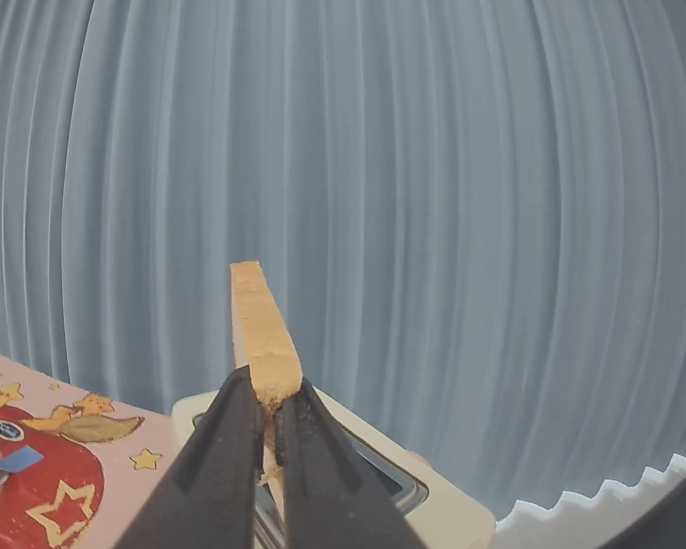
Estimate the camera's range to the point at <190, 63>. 80.0cm
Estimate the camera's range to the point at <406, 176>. 88.7cm
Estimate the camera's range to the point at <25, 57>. 76.4cm
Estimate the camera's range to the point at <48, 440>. 31.2cm
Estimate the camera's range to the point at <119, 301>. 93.6cm
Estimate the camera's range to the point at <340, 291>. 92.9cm
